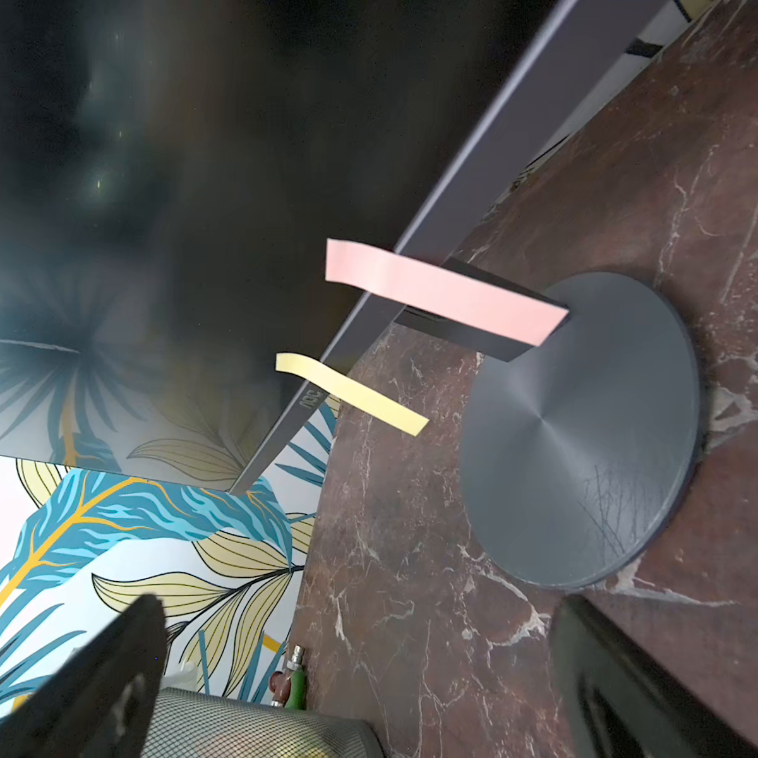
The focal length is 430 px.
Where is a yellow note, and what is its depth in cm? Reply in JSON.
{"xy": [297, 364], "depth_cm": 20.0}
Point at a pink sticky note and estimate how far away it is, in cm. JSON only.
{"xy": [381, 272], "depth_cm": 14.0}
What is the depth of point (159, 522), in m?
0.755
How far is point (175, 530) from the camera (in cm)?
76.1
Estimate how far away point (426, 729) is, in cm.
33.6
